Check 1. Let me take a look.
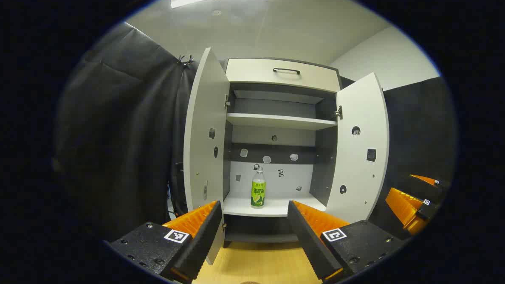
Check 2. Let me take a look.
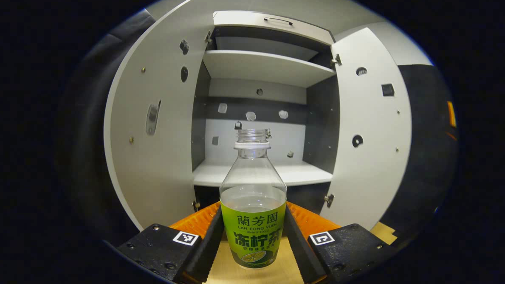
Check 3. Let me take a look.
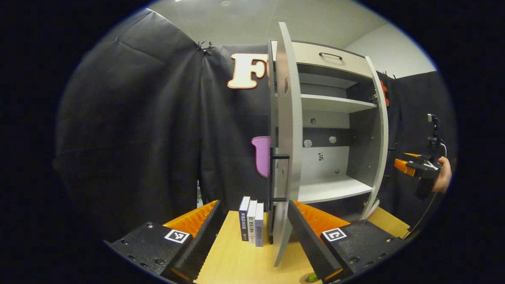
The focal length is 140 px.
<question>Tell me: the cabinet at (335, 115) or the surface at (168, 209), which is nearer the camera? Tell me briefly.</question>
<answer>I'd say the surface at (168, 209).</answer>
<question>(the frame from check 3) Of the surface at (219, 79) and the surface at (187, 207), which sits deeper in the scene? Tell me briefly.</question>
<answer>the surface at (219, 79)</answer>
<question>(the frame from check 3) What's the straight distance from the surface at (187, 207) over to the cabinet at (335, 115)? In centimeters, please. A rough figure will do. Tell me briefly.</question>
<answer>Roughly 102 cm in a straight line.</answer>
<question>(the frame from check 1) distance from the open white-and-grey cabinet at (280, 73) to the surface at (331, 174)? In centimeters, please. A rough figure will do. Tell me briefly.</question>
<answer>Somewhere around 54 cm.</answer>
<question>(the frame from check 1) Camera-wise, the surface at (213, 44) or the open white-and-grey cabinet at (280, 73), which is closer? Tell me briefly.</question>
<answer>The nearer one is the open white-and-grey cabinet at (280, 73).</answer>
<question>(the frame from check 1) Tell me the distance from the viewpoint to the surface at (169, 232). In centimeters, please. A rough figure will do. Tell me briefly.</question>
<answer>Around 6 cm.</answer>
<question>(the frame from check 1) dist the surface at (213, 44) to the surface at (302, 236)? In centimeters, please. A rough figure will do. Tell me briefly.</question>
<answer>Somewhere around 204 cm.</answer>
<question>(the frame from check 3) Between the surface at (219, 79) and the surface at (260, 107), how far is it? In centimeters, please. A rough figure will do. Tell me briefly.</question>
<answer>Roughly 34 cm in a straight line.</answer>
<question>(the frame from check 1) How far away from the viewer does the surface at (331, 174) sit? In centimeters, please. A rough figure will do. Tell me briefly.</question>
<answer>It's 51 cm away.</answer>
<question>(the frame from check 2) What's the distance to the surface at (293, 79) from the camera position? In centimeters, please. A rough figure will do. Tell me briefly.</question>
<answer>That's 55 cm.</answer>
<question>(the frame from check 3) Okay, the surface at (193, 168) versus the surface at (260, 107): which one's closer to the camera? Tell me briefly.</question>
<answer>Pretty sure it's the surface at (193, 168).</answer>
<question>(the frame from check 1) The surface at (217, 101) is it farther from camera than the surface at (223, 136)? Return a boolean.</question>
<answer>false</answer>
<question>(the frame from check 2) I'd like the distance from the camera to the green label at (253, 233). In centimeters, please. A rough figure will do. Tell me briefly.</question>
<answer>I'd say 9 cm.</answer>
